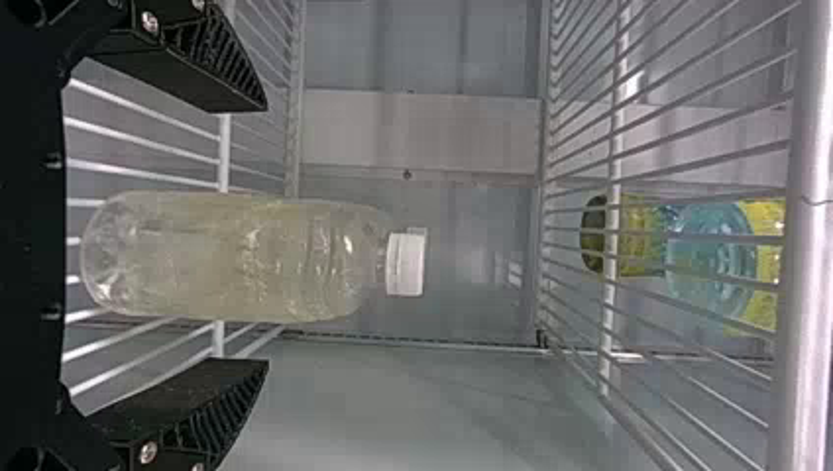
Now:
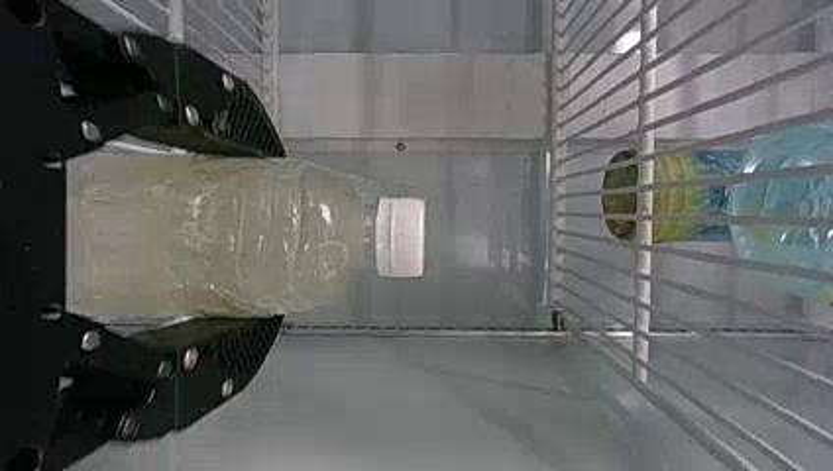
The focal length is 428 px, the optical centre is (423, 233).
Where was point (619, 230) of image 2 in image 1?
[592, 264]
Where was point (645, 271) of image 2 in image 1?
[609, 301]
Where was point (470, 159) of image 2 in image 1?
[470, 189]
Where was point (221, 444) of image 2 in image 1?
[253, 432]
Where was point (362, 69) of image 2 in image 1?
[377, 106]
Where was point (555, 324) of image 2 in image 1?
[538, 342]
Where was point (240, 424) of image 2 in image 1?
[267, 417]
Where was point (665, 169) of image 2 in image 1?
[627, 218]
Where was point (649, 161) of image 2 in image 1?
[615, 210]
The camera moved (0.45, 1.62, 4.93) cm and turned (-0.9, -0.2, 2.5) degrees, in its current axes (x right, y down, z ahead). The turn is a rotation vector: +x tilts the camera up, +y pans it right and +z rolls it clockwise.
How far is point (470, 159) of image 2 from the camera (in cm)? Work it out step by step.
Same point in image 1: (470, 189)
Lens distortion: small
With the camera's turn undone = (470, 189) rotated by (0.9, 0.2, -2.5) degrees = (469, 180)
Parallax in y = 180 - 159 = 21 px
Pixels from centre = 180 - 233 = -53 px
Depth = (focal length * move down - pixels from centre * move ahead) / parallax = (428 * 1.62 - (-53) * 4.93) / 21 = (693.36 - (-261.29)) / 21 = 954.65 / 21 = 45.5 cm
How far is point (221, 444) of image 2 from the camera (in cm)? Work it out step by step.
Same point in image 1: (253, 432)
Lens distortion: small
With the camera's turn undone = (253, 432) rotated by (0.9, 0.2, -2.5) degrees = (265, 431)
Parallax in x = 265 - 221 = 44 px
Pixels from centre = 265 - 423 = -158 px
Depth = (focal length * move right - pixels from centre * move ahead) / parallax = (428 * 0.45 - (-158) * 4.93) / 44 = (192.6 - (-778.94)) / 44 = 971.54 / 44 = 22.1 cm
